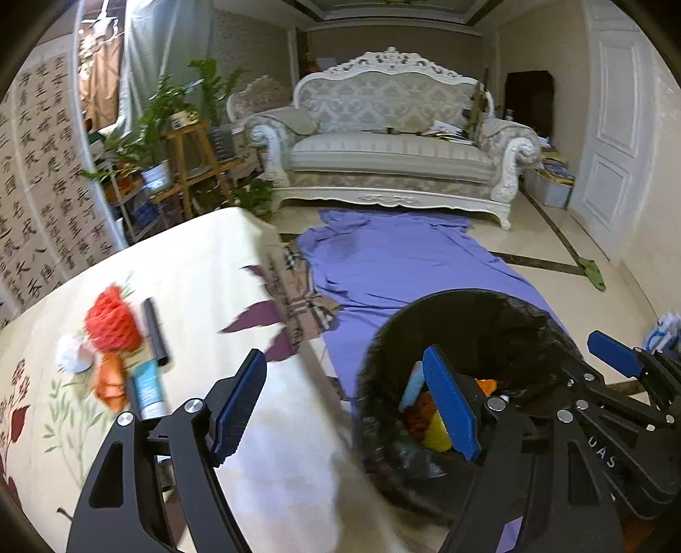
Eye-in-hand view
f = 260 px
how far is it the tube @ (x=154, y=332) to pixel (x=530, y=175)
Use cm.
291.7 centimetres
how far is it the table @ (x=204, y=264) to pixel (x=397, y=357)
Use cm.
24.6 centimetres
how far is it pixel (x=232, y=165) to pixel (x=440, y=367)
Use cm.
148.1 centimetres
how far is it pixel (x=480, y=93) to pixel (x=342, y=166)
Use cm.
125.7 centimetres
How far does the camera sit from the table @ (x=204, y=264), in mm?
259 millimetres
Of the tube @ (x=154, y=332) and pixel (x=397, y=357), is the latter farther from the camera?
yes
